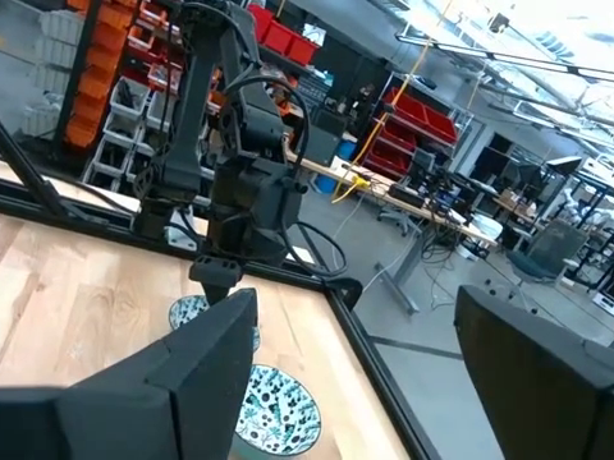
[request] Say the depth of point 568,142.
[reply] Somewhere near 5306 millimeters.
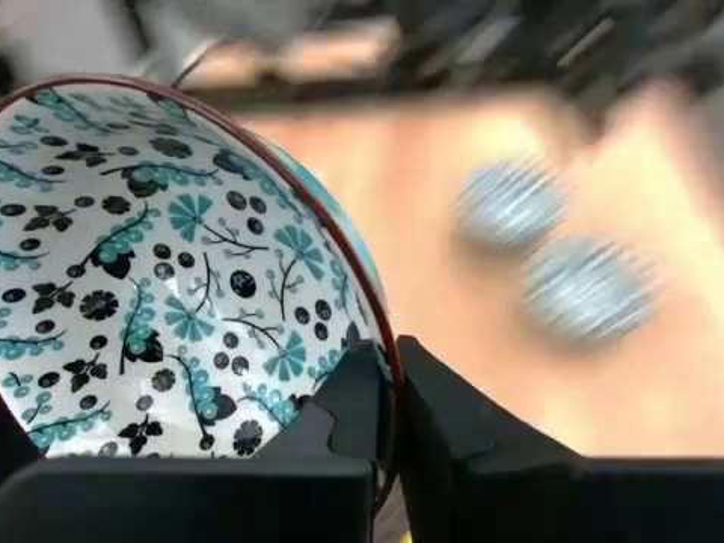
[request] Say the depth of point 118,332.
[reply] Somewhere near 150 millimeters.
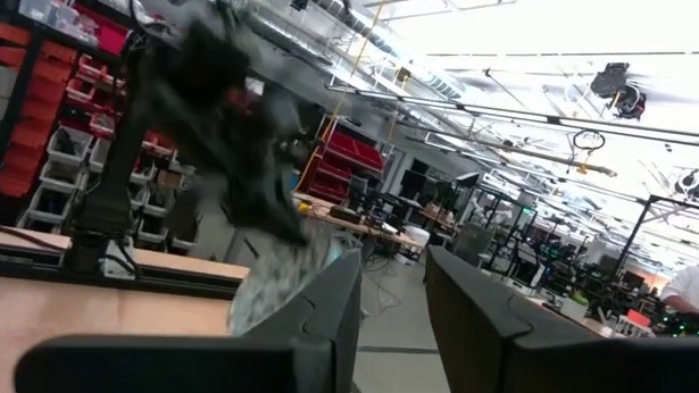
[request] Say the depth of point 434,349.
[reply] Somewhere near 3080 millimeters.
